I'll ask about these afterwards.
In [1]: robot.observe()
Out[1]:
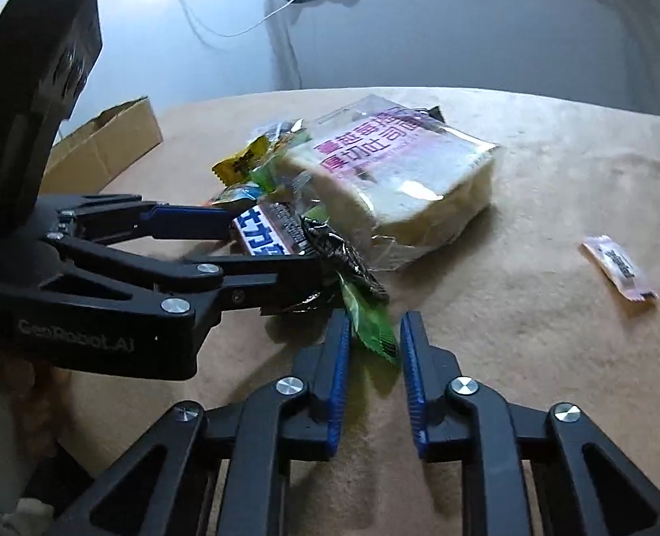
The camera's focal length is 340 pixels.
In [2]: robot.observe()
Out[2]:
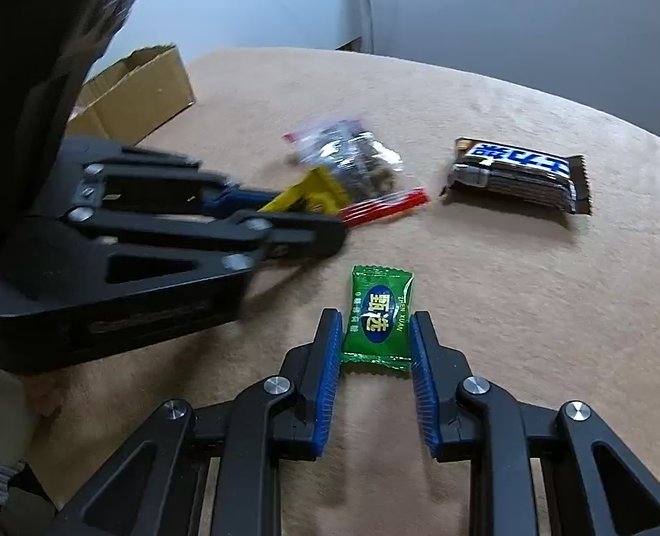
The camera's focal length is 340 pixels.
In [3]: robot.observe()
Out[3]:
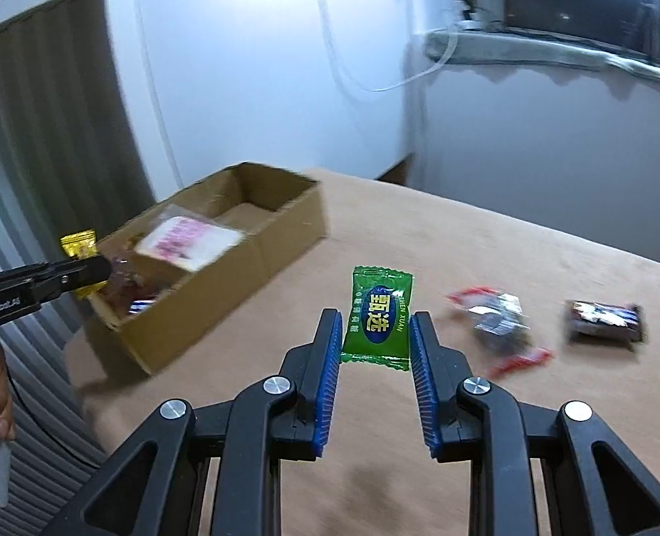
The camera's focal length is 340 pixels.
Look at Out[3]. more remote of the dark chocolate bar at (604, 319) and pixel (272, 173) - pixel (272, 173)
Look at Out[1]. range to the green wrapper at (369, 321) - 13 cm
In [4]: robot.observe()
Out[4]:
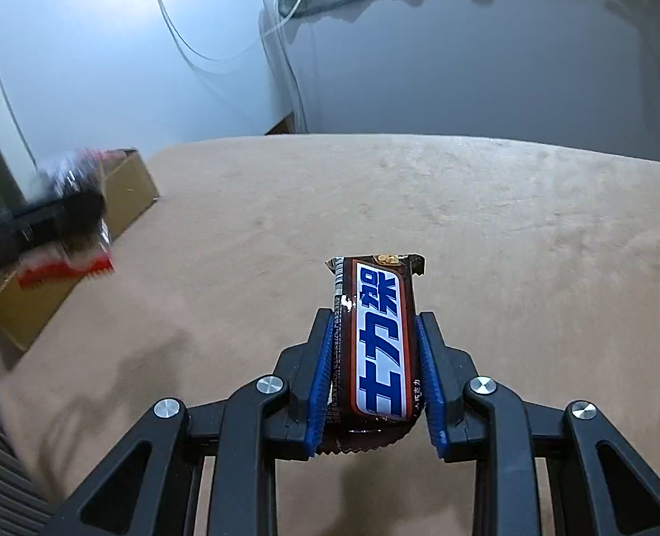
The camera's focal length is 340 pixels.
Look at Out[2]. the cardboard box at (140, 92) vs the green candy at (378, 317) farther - the cardboard box
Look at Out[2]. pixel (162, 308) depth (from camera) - 8 cm
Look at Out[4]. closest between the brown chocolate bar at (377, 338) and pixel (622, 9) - the brown chocolate bar at (377, 338)
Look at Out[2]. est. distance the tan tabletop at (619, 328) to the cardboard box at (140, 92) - 38 cm
